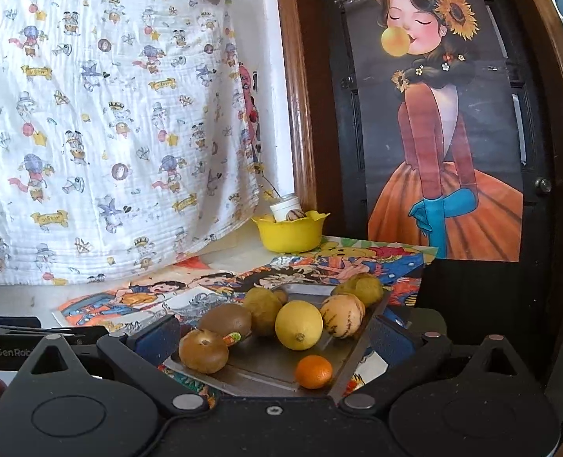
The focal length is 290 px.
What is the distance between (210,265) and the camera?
72.4cm

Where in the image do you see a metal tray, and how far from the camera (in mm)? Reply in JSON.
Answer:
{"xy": [255, 372], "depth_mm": 271}

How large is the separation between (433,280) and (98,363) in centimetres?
109.2

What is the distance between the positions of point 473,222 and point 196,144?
90.0cm

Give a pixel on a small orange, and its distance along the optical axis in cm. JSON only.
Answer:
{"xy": [314, 371], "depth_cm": 23.5}

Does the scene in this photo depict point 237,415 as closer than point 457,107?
Yes

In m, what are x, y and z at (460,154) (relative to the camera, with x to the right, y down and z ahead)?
(0.612, -0.264, 0.846)

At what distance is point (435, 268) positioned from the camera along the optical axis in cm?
95.2

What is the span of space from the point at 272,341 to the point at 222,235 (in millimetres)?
449

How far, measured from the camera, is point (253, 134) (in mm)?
879

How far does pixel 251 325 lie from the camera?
0.319 metres

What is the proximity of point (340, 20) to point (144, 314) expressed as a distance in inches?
48.51

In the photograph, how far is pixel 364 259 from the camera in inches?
23.64

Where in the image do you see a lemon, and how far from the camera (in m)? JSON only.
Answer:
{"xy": [299, 324], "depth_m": 0.297}

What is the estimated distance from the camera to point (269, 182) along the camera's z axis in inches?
34.66

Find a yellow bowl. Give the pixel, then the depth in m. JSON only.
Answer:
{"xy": [289, 231], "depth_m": 0.751}

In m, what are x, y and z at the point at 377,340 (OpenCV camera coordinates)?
(0.040, 0.046, 0.110)

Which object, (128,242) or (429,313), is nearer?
(128,242)

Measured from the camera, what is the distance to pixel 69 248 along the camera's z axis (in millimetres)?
425

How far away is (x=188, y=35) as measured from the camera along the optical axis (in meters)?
0.623

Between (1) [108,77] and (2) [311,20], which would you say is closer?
(1) [108,77]

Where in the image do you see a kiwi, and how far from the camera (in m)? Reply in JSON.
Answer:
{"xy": [225, 320], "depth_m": 0.310}
